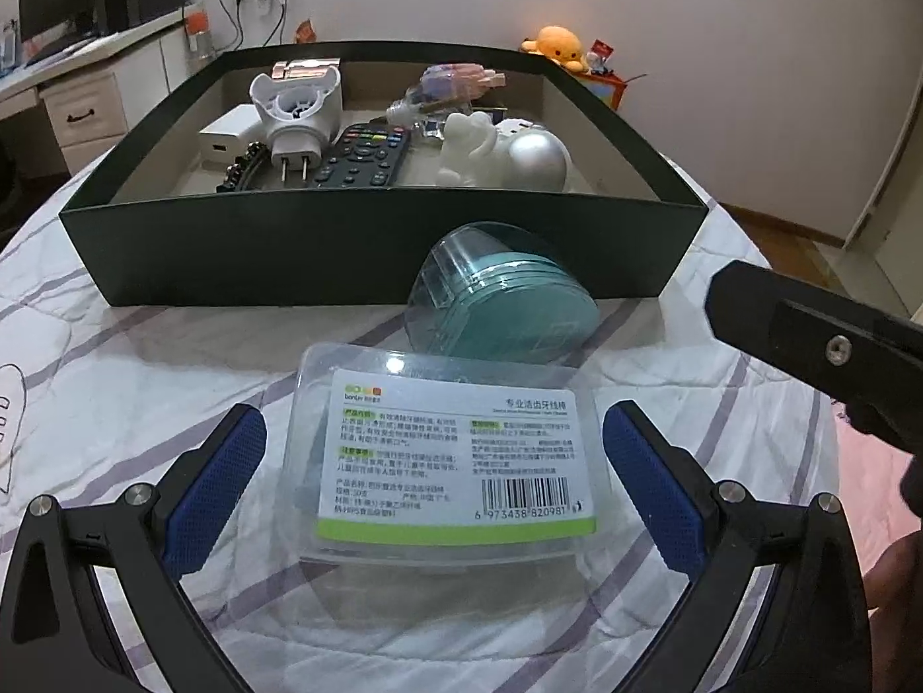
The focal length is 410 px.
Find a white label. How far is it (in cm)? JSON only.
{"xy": [427, 461], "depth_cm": 9.4}
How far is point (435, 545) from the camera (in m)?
0.08
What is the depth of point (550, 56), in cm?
103.6
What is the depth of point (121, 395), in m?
0.12
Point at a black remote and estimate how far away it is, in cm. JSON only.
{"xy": [365, 157], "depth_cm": 21.7}
